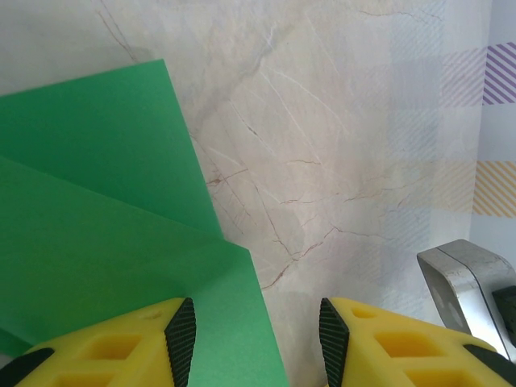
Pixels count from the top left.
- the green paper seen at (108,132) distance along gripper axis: 0.7 cm.
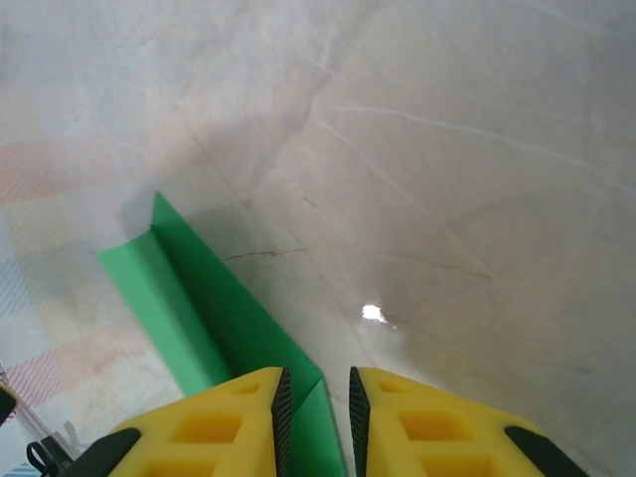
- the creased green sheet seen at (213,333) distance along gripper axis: 5.3 cm.
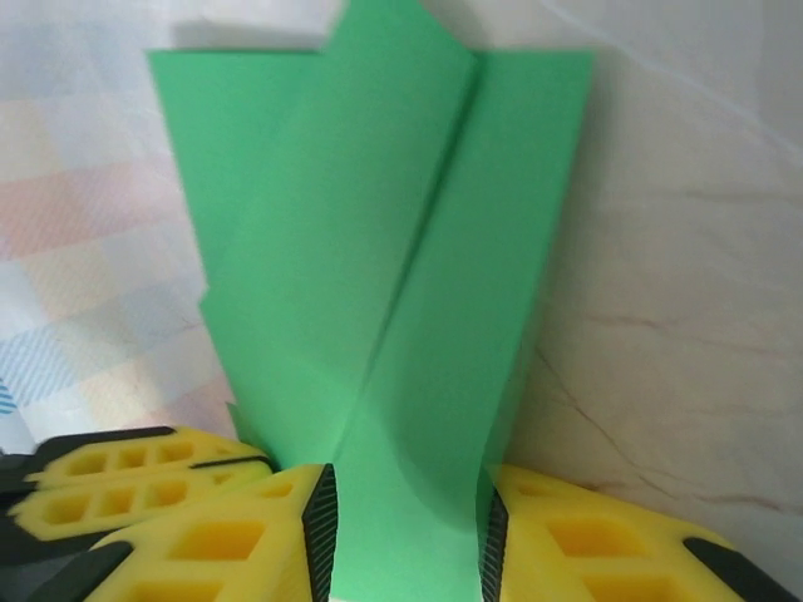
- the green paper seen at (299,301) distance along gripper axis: 3.0 cm.
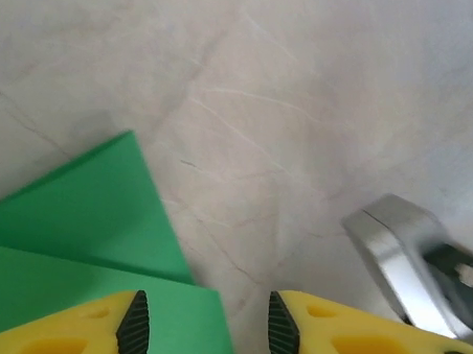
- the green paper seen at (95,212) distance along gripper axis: 2.8 cm.
